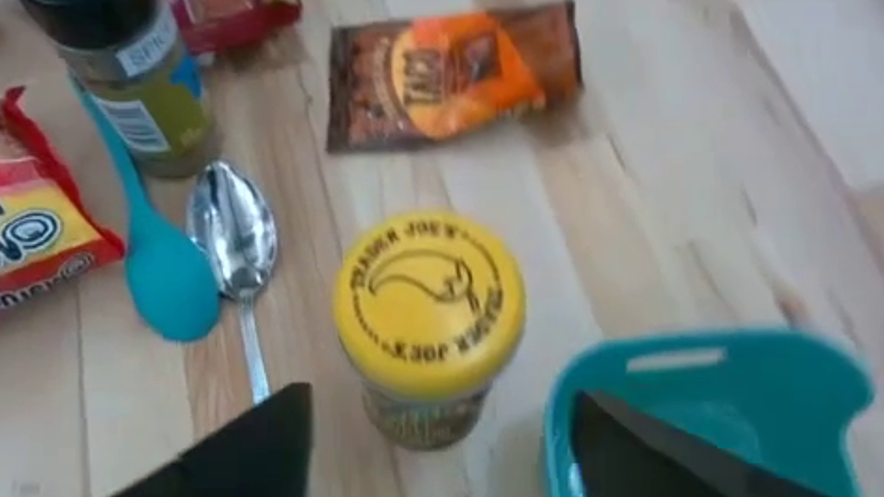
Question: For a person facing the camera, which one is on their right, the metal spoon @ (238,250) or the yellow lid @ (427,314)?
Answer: The metal spoon

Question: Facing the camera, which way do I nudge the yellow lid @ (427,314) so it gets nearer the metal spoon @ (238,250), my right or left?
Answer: Right

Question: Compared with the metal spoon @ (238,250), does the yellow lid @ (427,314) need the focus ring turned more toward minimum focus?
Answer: Yes

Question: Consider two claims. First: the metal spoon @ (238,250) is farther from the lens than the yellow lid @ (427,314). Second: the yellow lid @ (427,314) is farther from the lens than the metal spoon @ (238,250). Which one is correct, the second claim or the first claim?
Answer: The first claim

